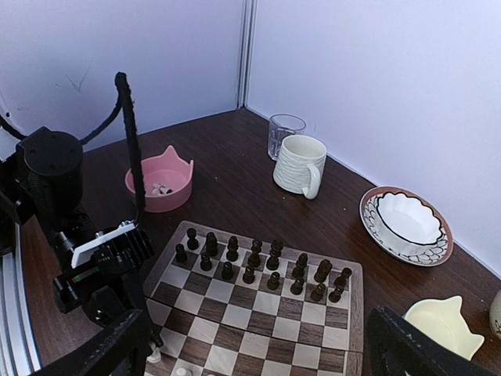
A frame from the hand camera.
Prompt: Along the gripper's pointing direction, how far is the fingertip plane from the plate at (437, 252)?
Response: 23.7 centimeters

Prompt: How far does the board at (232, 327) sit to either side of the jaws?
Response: 2.8 centimeters left

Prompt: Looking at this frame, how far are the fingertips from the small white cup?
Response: 41.4 centimeters

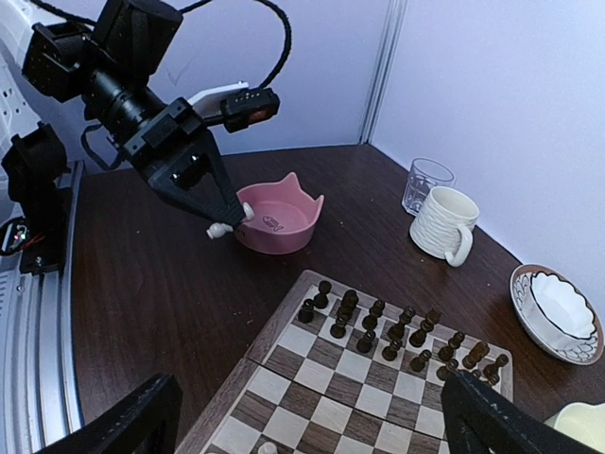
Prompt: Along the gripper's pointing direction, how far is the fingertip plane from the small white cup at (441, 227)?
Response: 36.0 centimeters

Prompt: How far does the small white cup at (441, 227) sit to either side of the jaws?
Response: 20.3 centimeters right

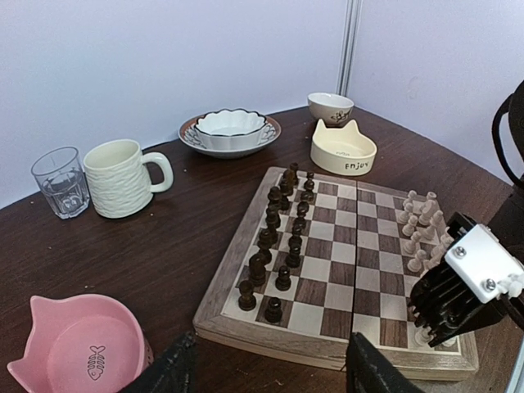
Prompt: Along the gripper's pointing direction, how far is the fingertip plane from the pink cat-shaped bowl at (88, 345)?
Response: 6.6 centimeters

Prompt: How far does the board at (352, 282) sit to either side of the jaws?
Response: 8.4 centimeters right

